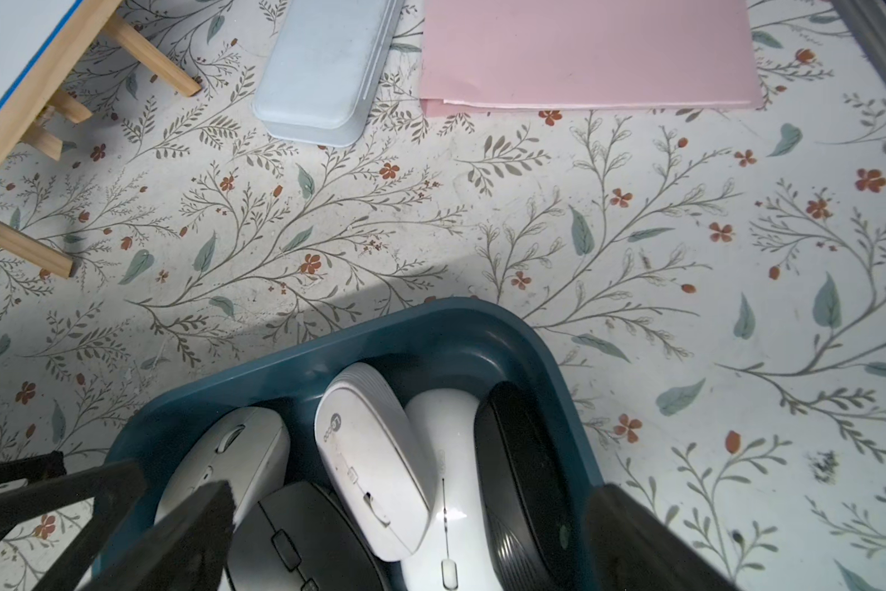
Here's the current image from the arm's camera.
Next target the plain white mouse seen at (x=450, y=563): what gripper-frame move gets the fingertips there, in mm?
right 18 mm, down 105 mm, forward 46 mm

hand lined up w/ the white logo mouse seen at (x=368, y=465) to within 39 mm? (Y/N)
N

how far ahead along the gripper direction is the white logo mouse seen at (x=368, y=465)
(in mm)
64 mm

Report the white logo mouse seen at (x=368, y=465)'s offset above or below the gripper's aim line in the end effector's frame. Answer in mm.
down 64 mm

